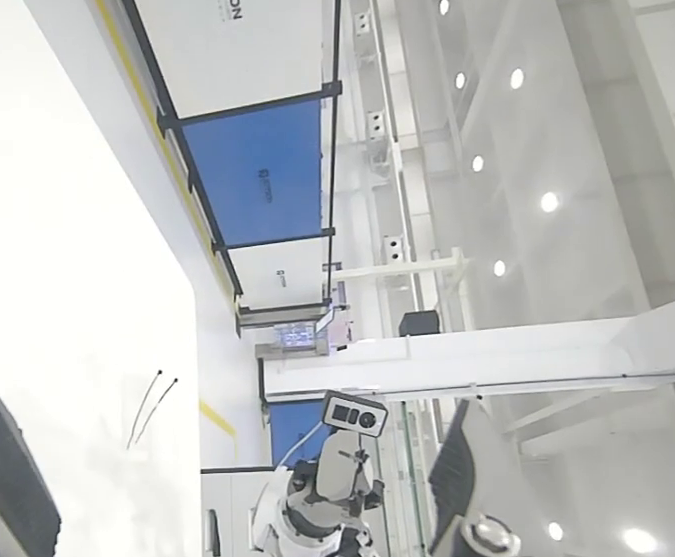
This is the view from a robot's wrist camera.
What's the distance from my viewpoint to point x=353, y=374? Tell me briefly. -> It's 4.00m away.
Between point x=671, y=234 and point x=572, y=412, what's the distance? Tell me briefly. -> 1.63m or so.
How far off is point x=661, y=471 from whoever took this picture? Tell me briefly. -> It's 3.51m away.
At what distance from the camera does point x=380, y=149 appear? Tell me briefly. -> About 6.20m.
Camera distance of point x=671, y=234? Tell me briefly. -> The camera is 3.84m from point x=671, y=234.
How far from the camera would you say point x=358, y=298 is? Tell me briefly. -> Its depth is about 5.72m.
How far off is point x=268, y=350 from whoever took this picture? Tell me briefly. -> Around 4.64m.
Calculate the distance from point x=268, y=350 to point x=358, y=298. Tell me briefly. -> I'd say 1.51m.
